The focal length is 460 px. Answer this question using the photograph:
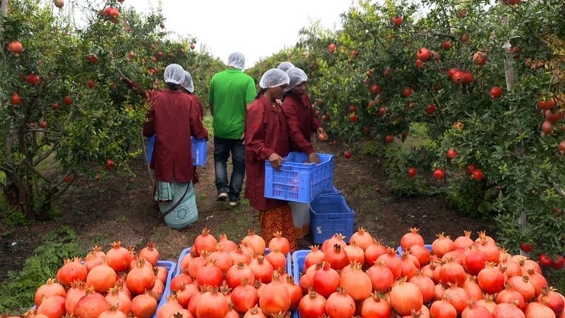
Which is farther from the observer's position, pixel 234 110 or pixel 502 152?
pixel 234 110

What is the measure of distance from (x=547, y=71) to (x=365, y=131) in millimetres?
3390

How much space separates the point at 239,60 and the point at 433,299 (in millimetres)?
5201

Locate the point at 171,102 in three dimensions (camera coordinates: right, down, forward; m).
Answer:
(-1.36, -0.69, 5.57)

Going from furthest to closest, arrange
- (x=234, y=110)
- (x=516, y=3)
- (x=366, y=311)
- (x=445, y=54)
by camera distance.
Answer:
(x=234, y=110)
(x=445, y=54)
(x=516, y=3)
(x=366, y=311)

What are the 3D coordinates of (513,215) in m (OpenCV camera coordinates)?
(1.91, 0.47, 3.79)

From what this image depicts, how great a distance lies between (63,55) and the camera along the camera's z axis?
4.87 m

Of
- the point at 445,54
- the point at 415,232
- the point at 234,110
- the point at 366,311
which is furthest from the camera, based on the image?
the point at 234,110

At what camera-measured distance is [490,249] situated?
2719 mm

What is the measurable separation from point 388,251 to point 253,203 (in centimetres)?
237

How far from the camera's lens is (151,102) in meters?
5.67

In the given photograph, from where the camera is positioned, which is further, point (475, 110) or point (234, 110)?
point (234, 110)

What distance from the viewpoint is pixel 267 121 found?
4742 mm

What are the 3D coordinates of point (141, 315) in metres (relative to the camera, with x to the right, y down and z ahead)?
(-0.73, 0.81, 2.38)

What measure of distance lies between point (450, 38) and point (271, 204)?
2878 millimetres

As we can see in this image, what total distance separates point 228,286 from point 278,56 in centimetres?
1367

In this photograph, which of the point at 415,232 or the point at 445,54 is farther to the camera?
the point at 445,54

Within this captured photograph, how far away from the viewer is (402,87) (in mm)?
5812

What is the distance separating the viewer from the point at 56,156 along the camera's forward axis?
527 centimetres

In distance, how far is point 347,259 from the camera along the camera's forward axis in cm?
261

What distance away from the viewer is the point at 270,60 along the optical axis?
53.1ft

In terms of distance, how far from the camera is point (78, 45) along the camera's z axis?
4.89 metres

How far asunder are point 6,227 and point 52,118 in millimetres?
1422
